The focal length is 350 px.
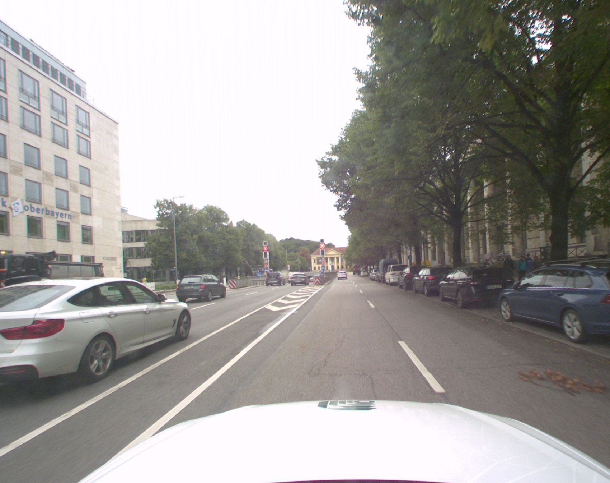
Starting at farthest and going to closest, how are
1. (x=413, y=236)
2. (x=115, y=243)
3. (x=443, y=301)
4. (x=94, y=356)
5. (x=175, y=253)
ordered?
(x=175, y=253)
(x=115, y=243)
(x=413, y=236)
(x=443, y=301)
(x=94, y=356)

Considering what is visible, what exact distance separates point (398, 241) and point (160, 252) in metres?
43.2

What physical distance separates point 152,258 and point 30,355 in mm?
66730

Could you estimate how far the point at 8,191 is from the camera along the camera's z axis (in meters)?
30.7

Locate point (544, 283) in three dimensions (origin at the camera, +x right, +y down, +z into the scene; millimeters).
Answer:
(5306, 903, 7088)

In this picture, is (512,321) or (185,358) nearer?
(185,358)

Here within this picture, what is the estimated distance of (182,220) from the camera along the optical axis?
69.3 meters

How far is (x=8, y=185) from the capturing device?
30701 millimetres

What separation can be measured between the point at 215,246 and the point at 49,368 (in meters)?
77.1

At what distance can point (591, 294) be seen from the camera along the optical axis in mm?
5640

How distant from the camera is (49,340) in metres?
4.46

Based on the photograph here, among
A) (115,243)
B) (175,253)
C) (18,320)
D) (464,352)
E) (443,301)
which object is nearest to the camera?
(18,320)

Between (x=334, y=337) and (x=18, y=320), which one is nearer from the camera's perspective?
(x=18, y=320)

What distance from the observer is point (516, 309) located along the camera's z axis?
8.03m

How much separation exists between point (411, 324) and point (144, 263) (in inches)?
3148

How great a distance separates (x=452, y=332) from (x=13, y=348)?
7.60 meters

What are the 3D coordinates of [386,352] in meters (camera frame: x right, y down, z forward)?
(1.51, 2.00, 6.09)

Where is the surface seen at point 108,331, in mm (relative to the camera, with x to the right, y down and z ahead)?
(-2932, 1363, 5550)

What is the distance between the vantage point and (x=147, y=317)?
6699 millimetres

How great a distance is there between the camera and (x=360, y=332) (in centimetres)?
835

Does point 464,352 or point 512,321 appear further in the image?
point 512,321

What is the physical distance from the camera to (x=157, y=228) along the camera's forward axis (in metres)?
67.4

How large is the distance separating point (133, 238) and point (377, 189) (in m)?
79.2
